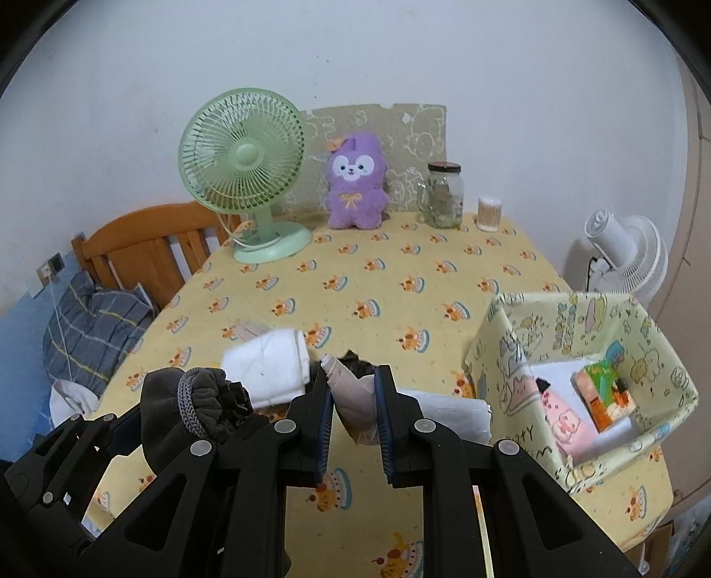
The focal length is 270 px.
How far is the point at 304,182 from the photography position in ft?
2.107

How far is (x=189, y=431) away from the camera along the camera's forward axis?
89 millimetres

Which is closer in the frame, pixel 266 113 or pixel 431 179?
pixel 266 113

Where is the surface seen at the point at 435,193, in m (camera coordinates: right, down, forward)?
(0.174, -0.235, 0.527)

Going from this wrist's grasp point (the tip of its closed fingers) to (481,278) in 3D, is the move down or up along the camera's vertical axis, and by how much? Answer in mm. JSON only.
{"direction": "up", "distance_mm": 79}

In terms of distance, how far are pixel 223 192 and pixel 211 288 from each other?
172 mm

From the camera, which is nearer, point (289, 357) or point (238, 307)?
point (289, 357)

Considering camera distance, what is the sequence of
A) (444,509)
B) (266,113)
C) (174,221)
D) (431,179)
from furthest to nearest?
(174,221) > (431,179) > (266,113) > (444,509)

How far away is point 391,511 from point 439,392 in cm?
12.4

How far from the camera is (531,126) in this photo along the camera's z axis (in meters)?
0.470

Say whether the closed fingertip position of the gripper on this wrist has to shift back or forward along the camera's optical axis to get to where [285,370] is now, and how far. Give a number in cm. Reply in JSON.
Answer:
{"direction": "forward", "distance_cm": 8.7}

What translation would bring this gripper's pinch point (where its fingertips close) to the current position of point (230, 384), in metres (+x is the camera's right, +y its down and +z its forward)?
(-0.054, -0.002, -0.022)

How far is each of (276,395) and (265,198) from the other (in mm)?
353

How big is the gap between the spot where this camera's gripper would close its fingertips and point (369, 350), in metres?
0.177

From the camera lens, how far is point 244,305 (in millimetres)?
396

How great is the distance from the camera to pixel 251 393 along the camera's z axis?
0.210 m

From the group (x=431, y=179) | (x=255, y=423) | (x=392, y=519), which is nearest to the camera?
(x=255, y=423)

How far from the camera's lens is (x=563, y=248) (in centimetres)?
65.6

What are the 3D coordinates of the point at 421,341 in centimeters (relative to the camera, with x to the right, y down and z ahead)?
(7.8, 4.2, 30.9)

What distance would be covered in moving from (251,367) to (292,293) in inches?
7.97

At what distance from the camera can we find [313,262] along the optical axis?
1.586ft

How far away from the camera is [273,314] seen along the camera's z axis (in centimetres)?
37.3

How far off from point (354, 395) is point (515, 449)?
6.4cm

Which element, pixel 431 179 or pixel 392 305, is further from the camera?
pixel 431 179

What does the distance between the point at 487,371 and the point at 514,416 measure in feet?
0.204

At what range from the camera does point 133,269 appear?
0.806 meters

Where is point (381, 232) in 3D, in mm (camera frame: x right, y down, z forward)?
(59, -153, 565)
